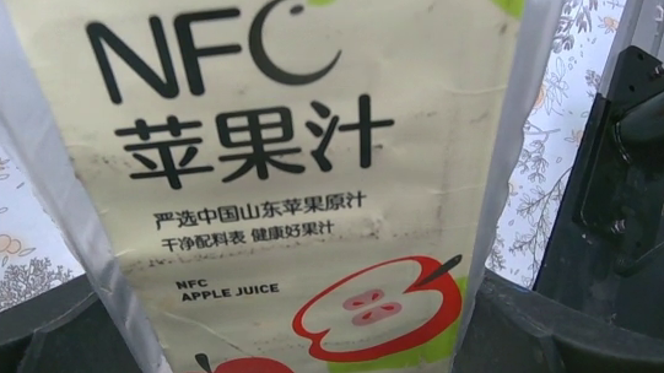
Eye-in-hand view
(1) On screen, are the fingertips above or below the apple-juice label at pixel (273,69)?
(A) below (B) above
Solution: A
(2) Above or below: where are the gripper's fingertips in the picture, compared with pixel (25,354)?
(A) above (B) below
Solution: A
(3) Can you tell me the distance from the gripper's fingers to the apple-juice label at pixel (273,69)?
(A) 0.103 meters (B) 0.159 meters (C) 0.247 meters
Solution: A
